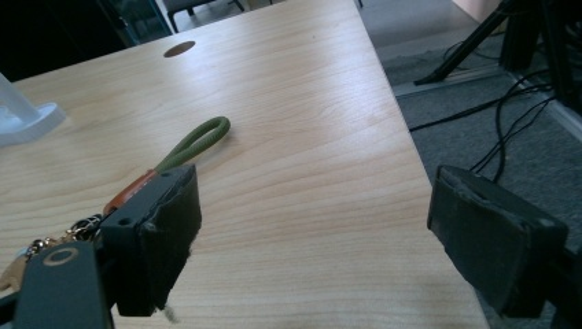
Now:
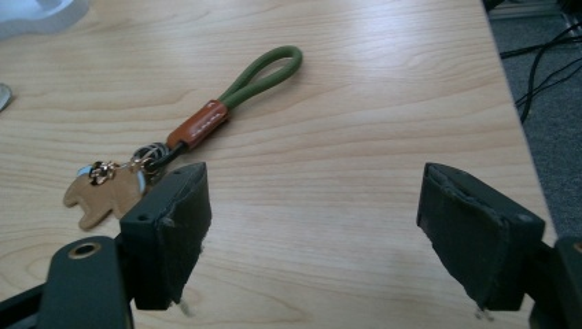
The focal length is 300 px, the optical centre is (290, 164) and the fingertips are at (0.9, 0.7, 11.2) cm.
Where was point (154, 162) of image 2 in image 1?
[86, 230]
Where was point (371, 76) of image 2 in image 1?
[290, 129]
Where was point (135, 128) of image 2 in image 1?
[82, 206]
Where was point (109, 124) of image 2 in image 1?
[59, 207]
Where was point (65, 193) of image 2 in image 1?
[0, 278]
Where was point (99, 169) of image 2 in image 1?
[35, 246]
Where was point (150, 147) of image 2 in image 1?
[88, 219]
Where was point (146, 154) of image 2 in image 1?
[81, 225]
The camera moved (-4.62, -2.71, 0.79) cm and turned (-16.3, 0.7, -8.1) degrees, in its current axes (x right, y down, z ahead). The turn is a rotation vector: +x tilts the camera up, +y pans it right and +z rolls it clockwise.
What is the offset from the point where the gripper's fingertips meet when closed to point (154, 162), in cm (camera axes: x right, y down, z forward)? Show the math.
In image 1: (86, 230)
Lens distortion: small
Without the rotation = (86, 230) rotated by (16.3, -0.7, 8.1) degrees = (81, 114)
Shift in x = 81 - 154 = -73 px
Pixels from centre = 81 - 290 = -209 px
Depth = (focal length * move right - pixels from centre * move ahead) / shift = (300 * (-4.62) - (-209) * 0.79) / (-73) = (-1386 - (-165.11)) / (-73) = -1220.89 / (-73) = 16.7 cm
Right of the camera = (x - centre x) * depth / focal length = (154 - 290) * 16.7 / 300 = -7.6 cm
Down from the camera = (y - centre y) * depth / focal length = (162 - 164) * 16.7 / 300 = -0.1 cm
From the fingertips = (right, down, depth) - fingertips = (-7.6, -0.1, 16.7) - (0.9, 0.7, 11.2) = (-8.5, -0.8, 5.5) cm
Between the fingers? no
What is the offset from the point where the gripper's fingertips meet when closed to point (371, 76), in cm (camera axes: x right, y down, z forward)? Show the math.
In image 1: (290, 129)
Lens distortion: small
Without the rotation = (290, 129) rotated by (16.3, -0.7, 8.1) degrees = (298, 37)
Shift in x = 298 - 371 = -73 px
Pixels from centre = 298 - 290 = 8 px
Depth = (focal length * move right - pixels from centre * move ahead) / shift = (300 * (-4.62) - 8 * 0.79) / (-73) = (-1386 - 6.32) / (-73) = -1392.32 / (-73) = 19.1 cm
Right of the camera = (x - centre x) * depth / focal length = (371 - 290) * 19.1 / 300 = 5.2 cm
Down from the camera = (y - centre y) * depth / focal length = (76 - 164) * 19.1 / 300 = -5.6 cm
From the fingertips = (right, down, depth) - fingertips = (5.2, -5.6, 19.1) - (0.9, 0.7, 11.2) = (4.3, -6.3, 7.9) cm
Between the fingers? no
